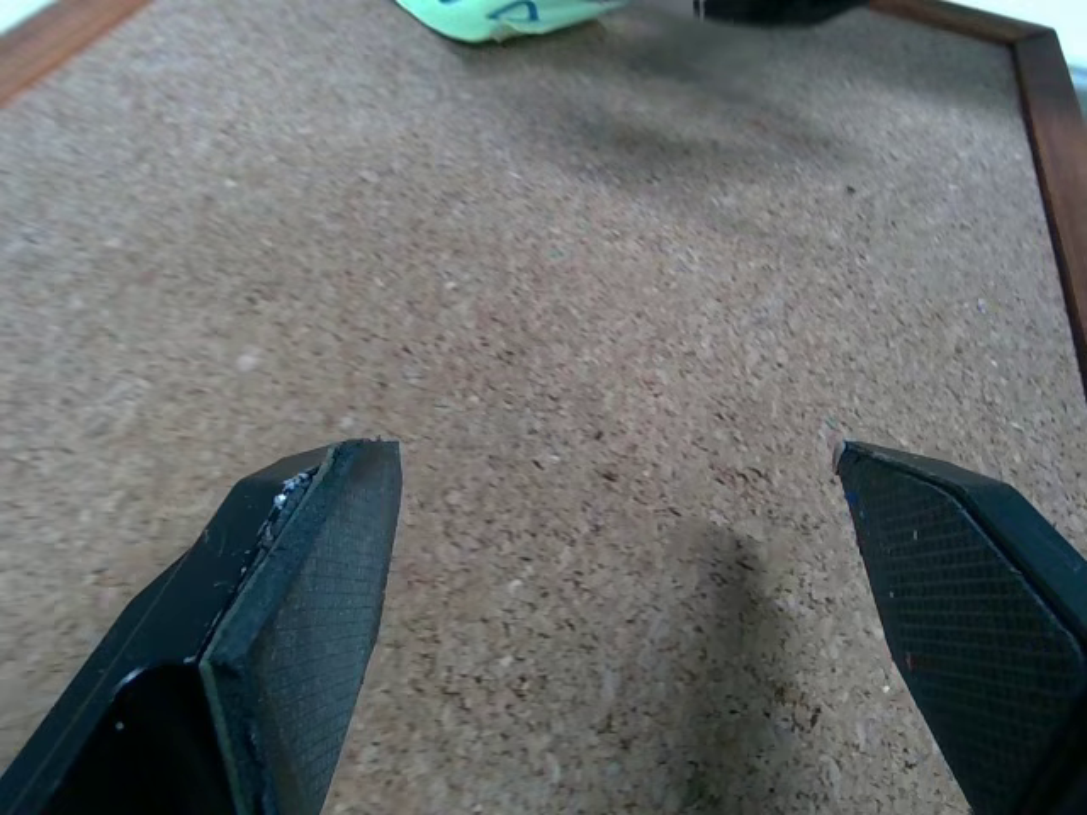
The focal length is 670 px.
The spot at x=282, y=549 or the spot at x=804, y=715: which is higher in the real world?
The spot at x=282, y=549.

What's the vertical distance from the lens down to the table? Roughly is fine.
~105 mm.

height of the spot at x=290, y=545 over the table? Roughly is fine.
~39 mm.

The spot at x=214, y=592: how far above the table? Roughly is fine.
~43 mm.

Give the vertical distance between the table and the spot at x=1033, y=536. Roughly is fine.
~50 mm.

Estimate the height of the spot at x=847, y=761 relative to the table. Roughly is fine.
~0 mm.

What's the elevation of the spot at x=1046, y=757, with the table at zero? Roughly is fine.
~44 mm.

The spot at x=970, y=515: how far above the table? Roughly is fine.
~47 mm.

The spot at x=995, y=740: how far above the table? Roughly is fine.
~38 mm.

